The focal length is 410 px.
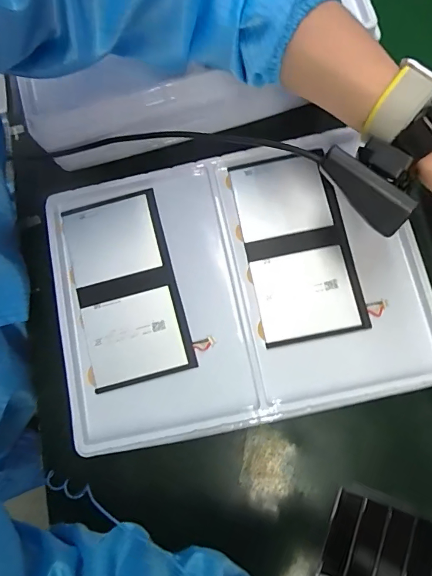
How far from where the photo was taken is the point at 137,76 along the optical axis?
376mm

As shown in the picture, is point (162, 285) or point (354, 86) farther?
point (162, 285)

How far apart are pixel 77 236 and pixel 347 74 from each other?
26.6 cm

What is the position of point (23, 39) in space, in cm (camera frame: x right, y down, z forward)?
(-13.0, -16.8, 27.7)

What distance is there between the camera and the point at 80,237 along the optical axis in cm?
39.1

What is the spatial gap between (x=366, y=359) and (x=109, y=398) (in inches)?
8.86

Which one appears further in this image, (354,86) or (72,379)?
(72,379)

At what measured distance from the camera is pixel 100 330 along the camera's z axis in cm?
37.0

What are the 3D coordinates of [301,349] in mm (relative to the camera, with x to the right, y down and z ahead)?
(74, 53, 356)

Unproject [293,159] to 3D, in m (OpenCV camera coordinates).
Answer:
(0.074, -0.123, 0.392)

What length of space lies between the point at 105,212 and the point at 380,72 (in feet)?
0.842

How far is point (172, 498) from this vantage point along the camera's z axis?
365 millimetres

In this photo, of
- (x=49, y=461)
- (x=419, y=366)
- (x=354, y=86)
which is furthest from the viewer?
(x=49, y=461)

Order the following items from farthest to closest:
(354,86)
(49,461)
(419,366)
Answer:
(49,461) → (419,366) → (354,86)

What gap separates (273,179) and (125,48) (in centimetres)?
16.8

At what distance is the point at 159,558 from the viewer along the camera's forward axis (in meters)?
0.284

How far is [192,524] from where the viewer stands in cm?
35.0

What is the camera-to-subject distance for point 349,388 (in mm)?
341

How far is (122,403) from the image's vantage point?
0.359 m

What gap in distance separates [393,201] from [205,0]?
185mm

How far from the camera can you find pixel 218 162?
0.390m

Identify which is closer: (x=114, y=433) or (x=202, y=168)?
(x=114, y=433)

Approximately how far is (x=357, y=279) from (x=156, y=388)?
0.203 metres
